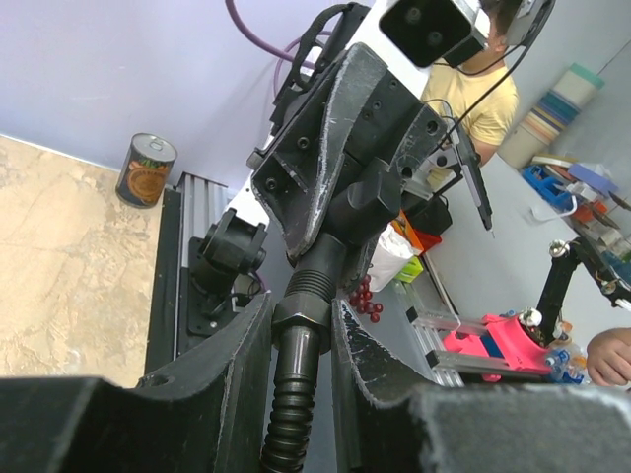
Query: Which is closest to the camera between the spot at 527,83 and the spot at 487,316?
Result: The spot at 487,316
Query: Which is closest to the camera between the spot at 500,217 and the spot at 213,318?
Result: The spot at 213,318
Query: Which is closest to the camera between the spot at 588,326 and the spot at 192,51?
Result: The spot at 192,51
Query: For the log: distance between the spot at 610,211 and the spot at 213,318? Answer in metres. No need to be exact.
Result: 2.5 metres
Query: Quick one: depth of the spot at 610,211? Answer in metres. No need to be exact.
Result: 2.2 metres
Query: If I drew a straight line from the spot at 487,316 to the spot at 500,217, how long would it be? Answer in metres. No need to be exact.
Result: 1.8 metres
